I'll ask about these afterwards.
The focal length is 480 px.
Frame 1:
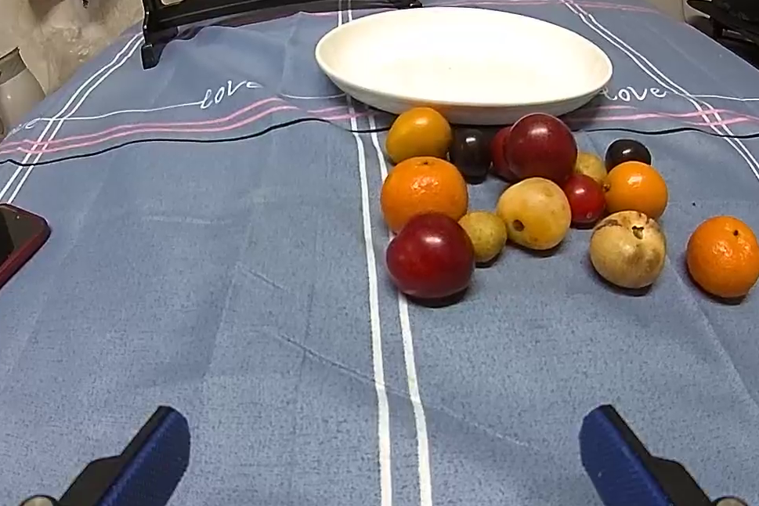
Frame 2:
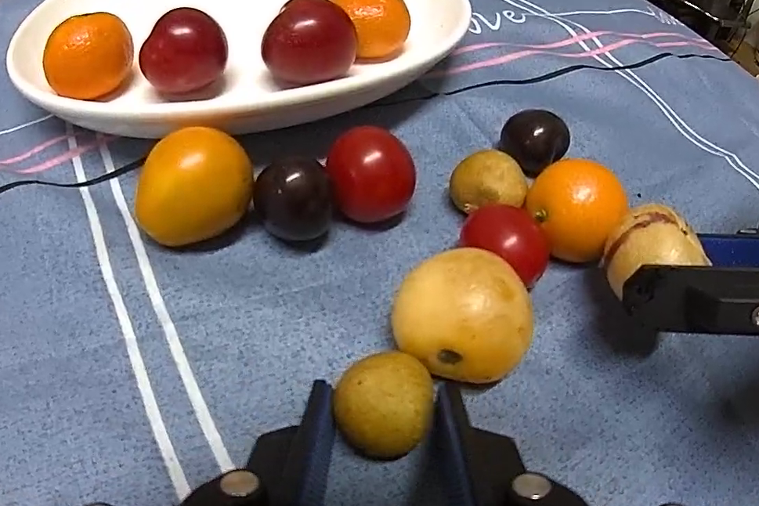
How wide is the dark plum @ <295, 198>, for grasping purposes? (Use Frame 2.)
About 24 millimetres.
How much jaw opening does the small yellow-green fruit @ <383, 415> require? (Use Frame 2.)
About 24 millimetres.
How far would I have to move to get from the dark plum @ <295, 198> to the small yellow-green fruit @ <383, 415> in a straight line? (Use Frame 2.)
About 71 millimetres.
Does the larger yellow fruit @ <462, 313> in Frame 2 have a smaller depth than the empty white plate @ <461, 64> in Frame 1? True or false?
True.
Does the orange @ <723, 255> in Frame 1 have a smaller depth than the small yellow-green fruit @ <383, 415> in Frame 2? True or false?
False.
